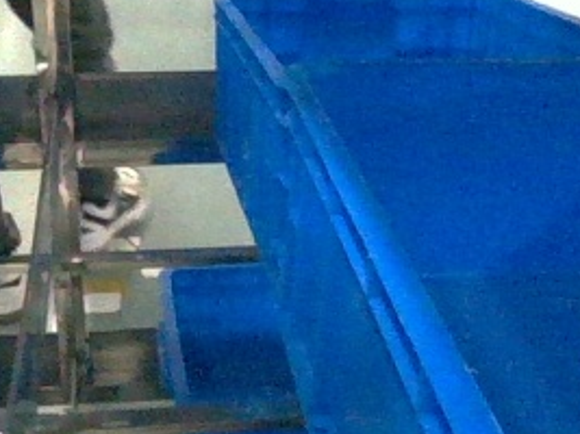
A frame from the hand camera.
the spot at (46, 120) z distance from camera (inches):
36.1
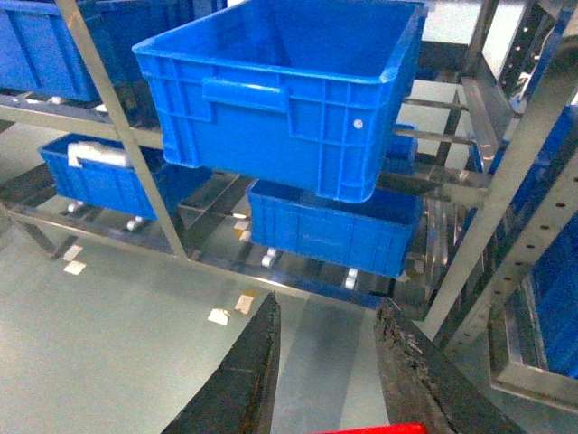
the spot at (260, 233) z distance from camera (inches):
38.8
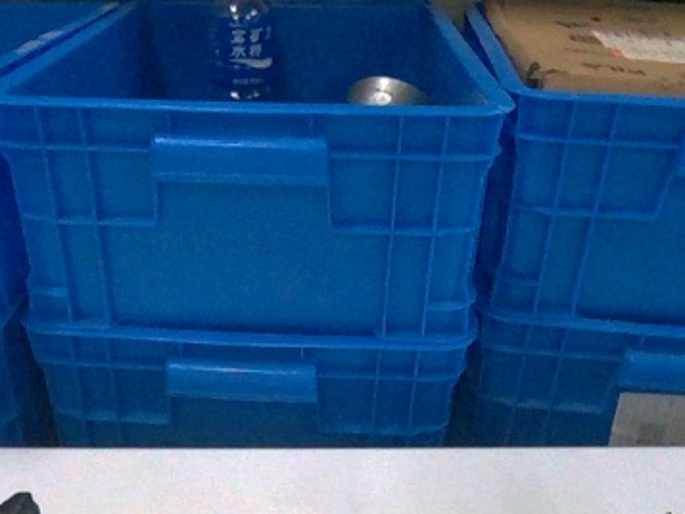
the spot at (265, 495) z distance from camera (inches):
17.8
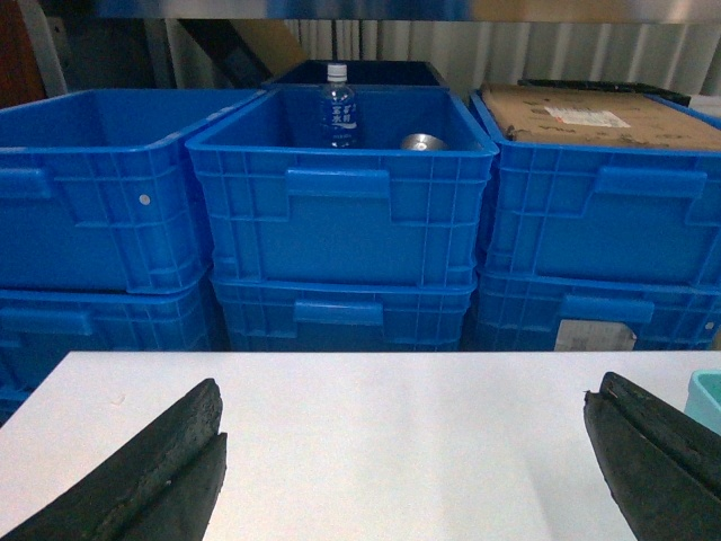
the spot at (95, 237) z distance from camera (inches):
18.3
